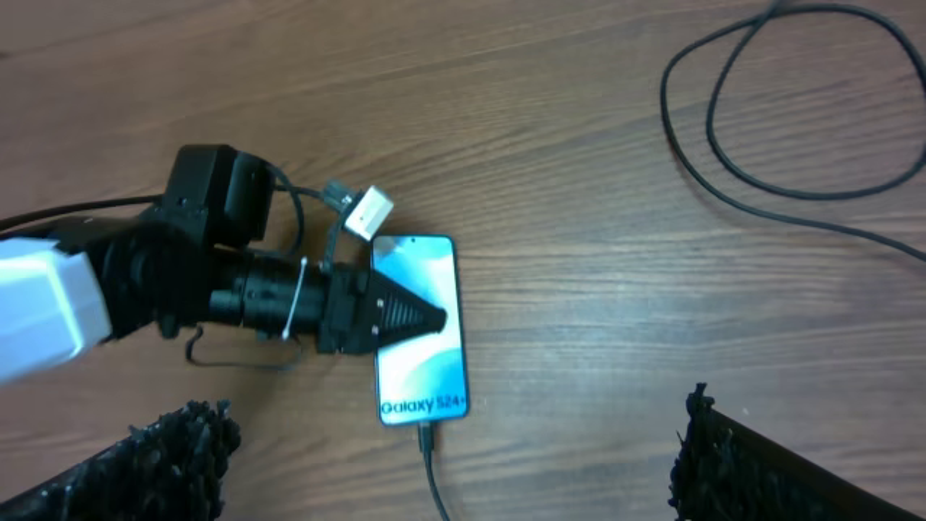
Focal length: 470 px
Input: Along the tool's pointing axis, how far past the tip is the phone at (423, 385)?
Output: 23.2 cm.
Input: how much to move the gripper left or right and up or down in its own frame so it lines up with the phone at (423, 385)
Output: 3.1 cm to the left / 18.1 cm down.
